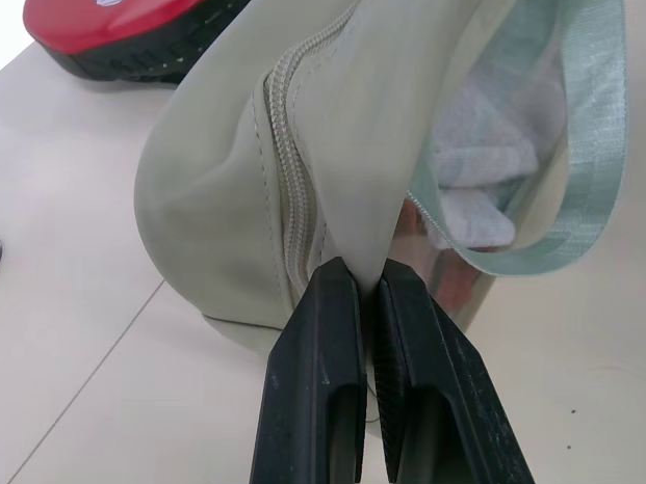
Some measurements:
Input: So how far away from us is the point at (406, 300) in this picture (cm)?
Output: Roughly 7.2 cm.
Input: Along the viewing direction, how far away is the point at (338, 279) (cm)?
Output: That's 7.6 cm.
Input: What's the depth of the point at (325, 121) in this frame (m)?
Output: I'd estimate 0.089 m.
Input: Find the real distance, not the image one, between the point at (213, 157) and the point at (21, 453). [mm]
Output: roughly 226 mm
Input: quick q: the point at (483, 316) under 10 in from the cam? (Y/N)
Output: Y.
